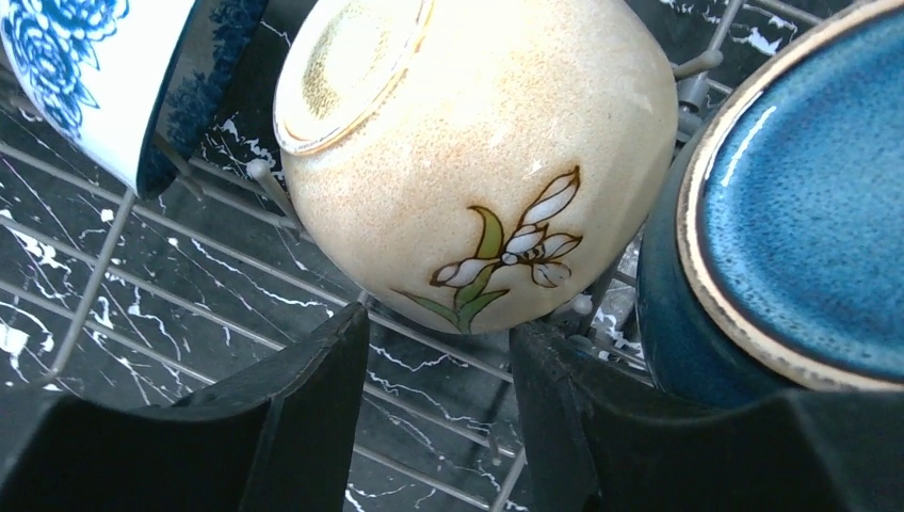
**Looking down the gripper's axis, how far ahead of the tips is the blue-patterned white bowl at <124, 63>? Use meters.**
0.015 m

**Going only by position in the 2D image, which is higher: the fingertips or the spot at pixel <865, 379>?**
the fingertips

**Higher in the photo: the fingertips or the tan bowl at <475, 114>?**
the tan bowl at <475, 114>

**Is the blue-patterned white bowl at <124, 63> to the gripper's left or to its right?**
left

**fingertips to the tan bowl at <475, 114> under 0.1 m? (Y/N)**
Y

